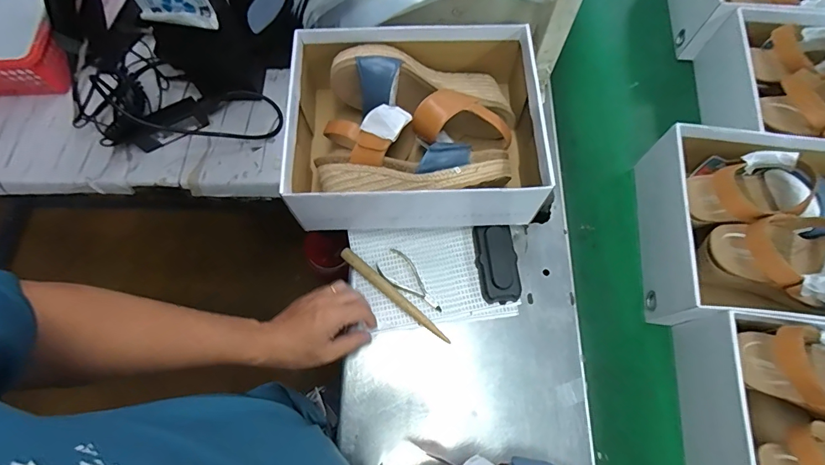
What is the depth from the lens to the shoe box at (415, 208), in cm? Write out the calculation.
Opposite edges: (284, 126), (547, 128)
True size across the line of sight ≈ 34.5 cm
Apparent size = √((547 - 284)² + (128 - 126)²) = 263 px
Focal length ≈ 420 px
Distance from the camera = focal length × true size / apparent size = 420 × 34.5 / 263 = 55.1 cm
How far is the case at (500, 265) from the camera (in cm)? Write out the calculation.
Opposite edges: (490, 226), (501, 304)
True size across the line of sight ≈ 10.4 cm
Apparent size = √((501 - 490)² + (304 - 226)²) = 79 px
Distance from the camera = focal length × true size / apparent size = 420 × 10.4 / 79 = 55.3 cm
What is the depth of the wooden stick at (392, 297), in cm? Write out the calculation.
Opposite edges: (342, 250), (449, 344)
True size across the line of sight ≈ 18.1 cm
Apparent size = √((449 - 342)² + (344 - 250)²) = 142 px
Distance from the camera = focal length × true size / apparent size = 420 × 18.1 / 142 = 53.5 cm
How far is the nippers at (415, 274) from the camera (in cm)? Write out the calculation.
Opposite edges: (375, 264), (442, 311)
True size across the line of sight ≈ 10.5 cm
Apparent size = √((442 - 375)² + (311 - 264)²) = 82 px
Distance from the camera = focal length × true size / apparent size = 420 × 10.5 / 82 = 53.8 cm
